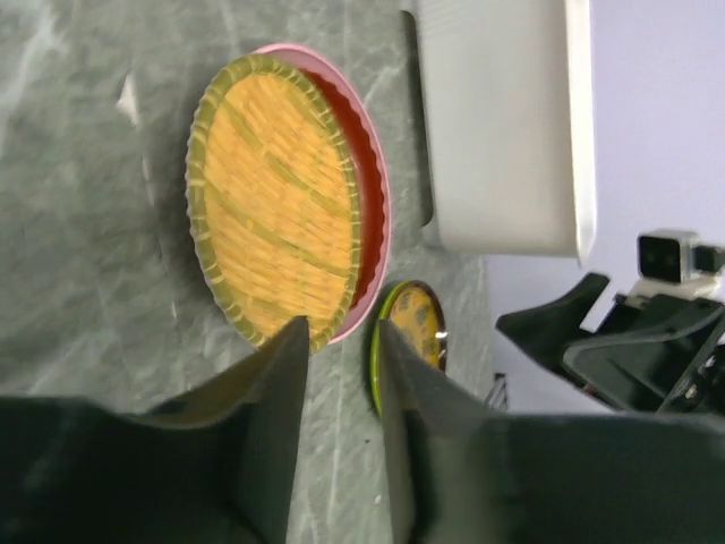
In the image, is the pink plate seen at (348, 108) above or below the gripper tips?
above

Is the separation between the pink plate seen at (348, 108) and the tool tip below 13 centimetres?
nope

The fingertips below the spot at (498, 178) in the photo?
yep

